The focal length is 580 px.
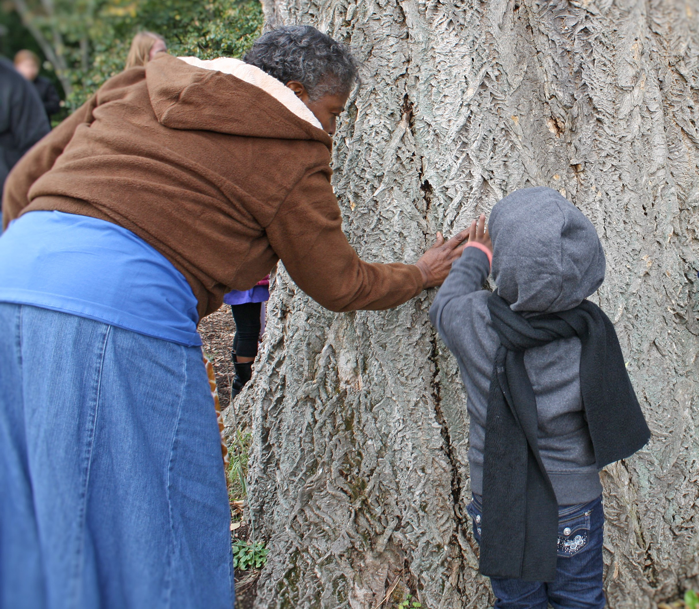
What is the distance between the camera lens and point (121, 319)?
5.03ft

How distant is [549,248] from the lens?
154 centimetres

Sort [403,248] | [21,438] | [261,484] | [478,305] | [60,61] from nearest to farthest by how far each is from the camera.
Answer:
[21,438] → [478,305] → [403,248] → [261,484] → [60,61]

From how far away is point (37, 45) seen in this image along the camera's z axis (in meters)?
14.1

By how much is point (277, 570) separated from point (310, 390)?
778mm

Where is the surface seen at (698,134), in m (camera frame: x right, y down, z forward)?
(1.27, -0.62, 2.12)

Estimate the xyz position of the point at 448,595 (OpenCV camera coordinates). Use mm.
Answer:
(387, 1137, 2279)

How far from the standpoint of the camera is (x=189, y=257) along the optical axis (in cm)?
165

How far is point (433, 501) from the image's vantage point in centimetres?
224

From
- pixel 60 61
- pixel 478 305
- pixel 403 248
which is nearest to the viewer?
pixel 478 305

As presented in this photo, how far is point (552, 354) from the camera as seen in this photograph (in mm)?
1703

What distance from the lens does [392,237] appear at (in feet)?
7.09

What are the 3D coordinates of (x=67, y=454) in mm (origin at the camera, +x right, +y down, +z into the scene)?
(-703, 375, 1451)

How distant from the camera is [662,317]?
219 cm

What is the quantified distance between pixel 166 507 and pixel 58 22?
44.8 feet

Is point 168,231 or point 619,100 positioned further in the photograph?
point 619,100

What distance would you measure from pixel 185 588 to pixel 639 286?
1825 millimetres

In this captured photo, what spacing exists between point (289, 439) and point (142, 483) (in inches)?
37.1

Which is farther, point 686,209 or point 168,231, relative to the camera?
point 686,209

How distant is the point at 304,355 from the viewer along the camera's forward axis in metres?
2.38

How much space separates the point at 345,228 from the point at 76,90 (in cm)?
870

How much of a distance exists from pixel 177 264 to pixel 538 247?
100 centimetres

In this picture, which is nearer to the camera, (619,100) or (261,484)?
(619,100)
